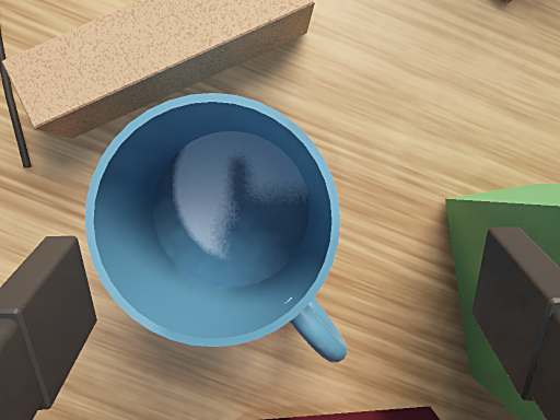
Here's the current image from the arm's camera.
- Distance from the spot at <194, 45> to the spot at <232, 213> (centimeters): 8.8 cm
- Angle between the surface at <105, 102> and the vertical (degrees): 1°
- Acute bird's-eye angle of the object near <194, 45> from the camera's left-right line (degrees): 24°
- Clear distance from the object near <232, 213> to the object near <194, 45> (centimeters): 2.5 cm
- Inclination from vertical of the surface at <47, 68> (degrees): 90°
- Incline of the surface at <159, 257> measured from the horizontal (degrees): 90°
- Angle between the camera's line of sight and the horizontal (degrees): 87°
